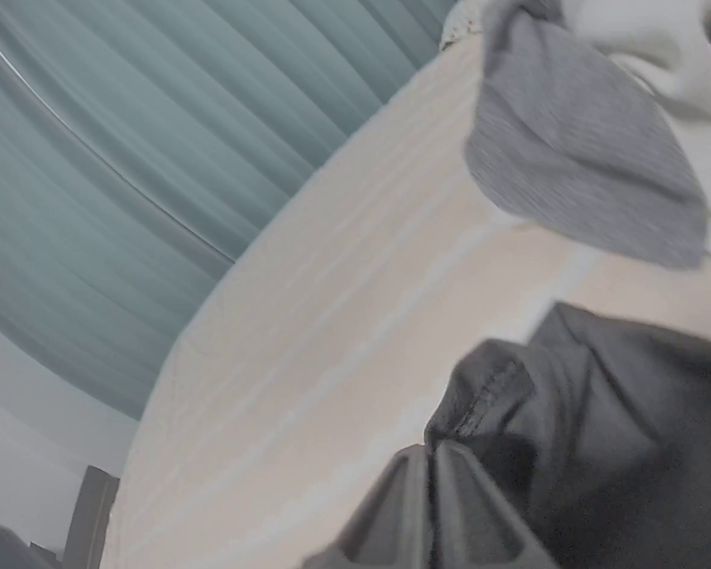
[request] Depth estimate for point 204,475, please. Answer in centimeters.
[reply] 31.1 cm
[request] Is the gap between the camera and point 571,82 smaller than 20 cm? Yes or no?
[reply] yes
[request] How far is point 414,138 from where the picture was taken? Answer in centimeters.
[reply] 42.7 cm
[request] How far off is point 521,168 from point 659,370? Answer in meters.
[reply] 0.115 m
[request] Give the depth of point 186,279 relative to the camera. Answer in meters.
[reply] 1.537 m
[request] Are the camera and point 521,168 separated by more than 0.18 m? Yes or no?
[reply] no
